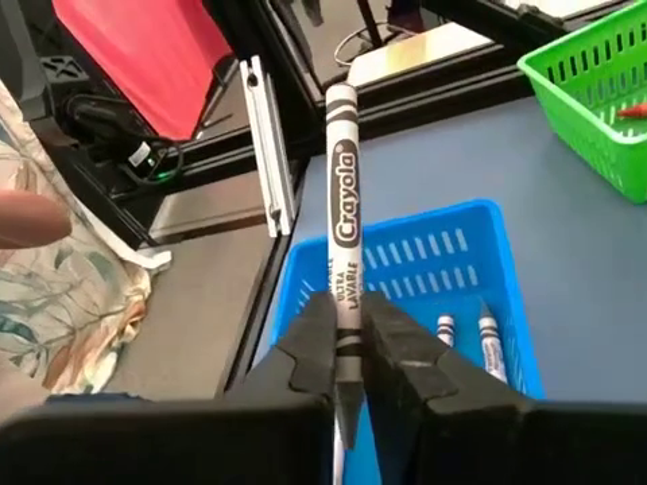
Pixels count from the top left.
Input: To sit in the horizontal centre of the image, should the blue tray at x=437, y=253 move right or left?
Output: Left.
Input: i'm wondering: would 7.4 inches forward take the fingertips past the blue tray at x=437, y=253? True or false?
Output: True.
